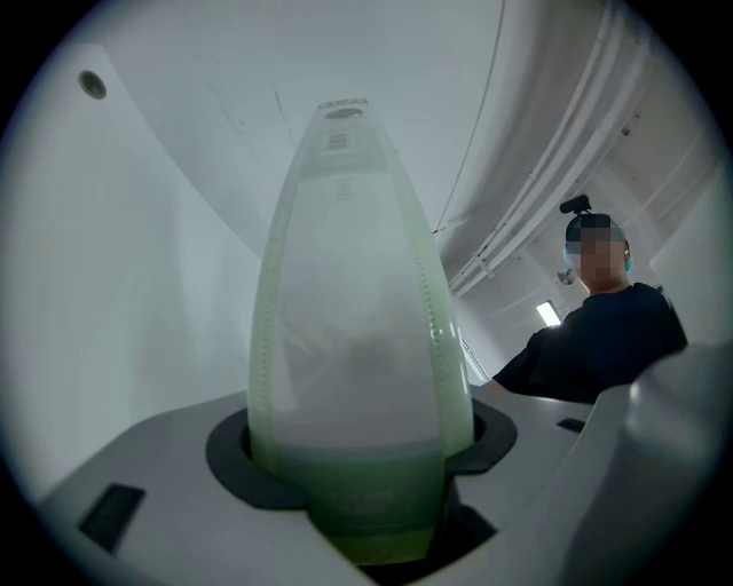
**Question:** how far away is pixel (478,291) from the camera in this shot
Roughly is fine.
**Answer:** Pixel (478,291) sits about 2.41 meters away.

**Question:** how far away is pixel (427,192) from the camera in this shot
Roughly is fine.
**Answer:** Pixel (427,192) sits about 1.05 meters away.

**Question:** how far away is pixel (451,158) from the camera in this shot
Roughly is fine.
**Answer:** Pixel (451,158) sits about 0.86 meters away.

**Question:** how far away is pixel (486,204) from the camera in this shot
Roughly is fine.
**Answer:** Pixel (486,204) sits about 1.68 meters away.

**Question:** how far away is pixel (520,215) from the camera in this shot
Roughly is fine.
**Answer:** Pixel (520,215) sits about 1.14 meters away.

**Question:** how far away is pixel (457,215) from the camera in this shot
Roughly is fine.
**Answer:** Pixel (457,215) sits about 1.55 meters away.

